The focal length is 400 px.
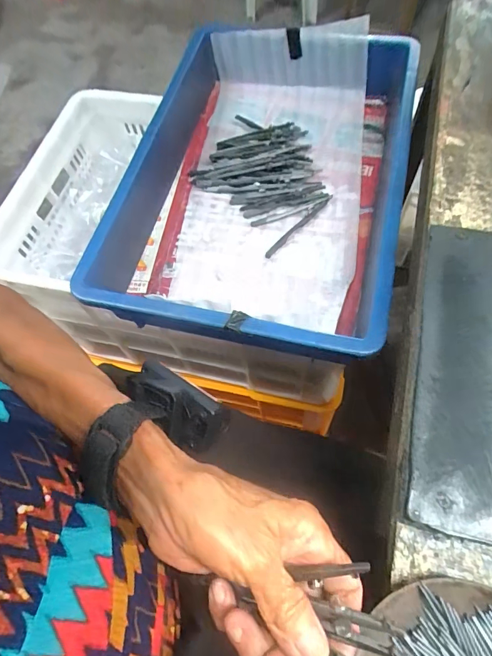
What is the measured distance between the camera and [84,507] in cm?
26.4

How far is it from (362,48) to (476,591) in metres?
0.553

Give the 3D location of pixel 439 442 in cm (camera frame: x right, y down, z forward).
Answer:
(11.7, 6.9, 24.1)

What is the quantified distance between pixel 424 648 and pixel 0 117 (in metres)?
1.654

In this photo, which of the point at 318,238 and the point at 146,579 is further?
the point at 318,238

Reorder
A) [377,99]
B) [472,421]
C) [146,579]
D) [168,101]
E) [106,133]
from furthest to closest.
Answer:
[106,133] > [377,99] > [168,101] > [146,579] > [472,421]

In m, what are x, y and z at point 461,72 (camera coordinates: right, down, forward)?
(0.209, -0.247, 0.385)

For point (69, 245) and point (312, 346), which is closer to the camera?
point (312, 346)

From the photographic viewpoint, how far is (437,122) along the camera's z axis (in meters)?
0.367

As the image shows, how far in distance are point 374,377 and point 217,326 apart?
397 millimetres

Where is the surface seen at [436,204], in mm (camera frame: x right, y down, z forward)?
(158, -102, 329)

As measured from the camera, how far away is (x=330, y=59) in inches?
20.24

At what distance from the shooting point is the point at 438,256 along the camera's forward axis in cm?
29.8

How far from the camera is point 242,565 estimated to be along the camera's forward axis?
175mm

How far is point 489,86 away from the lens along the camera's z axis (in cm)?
37.9

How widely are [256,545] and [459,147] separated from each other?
357mm

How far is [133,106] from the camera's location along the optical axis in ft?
1.932

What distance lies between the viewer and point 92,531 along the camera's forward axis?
256 millimetres

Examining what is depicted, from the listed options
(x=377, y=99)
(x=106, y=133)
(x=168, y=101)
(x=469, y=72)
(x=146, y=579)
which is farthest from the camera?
(x=106, y=133)

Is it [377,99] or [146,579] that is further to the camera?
[377,99]

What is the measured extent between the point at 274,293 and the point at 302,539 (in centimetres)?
28.0

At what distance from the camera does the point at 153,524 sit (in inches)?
7.83

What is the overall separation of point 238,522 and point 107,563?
4.69 inches
